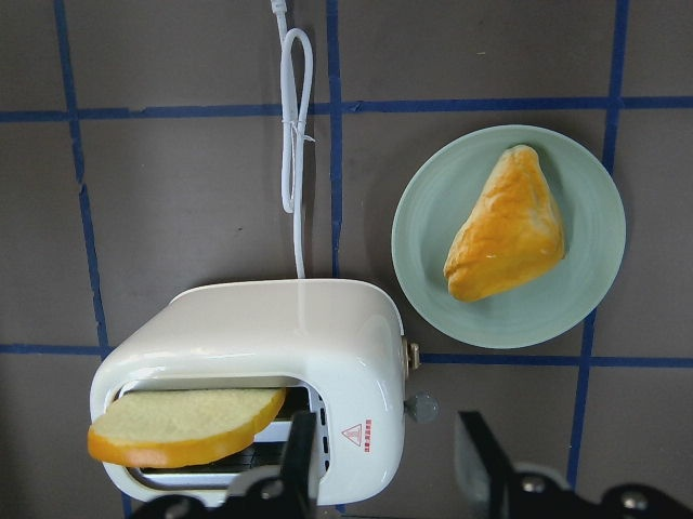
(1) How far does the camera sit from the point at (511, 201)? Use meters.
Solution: Roughly 0.406 meters.
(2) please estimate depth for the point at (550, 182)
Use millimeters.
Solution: Roughly 437 millimeters.
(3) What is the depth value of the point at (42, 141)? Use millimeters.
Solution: Roughly 472 millimeters.
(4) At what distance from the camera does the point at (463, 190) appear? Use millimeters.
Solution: Roughly 447 millimeters.
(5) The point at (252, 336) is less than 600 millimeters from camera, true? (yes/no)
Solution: Yes.
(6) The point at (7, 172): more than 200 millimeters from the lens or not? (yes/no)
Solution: Yes.
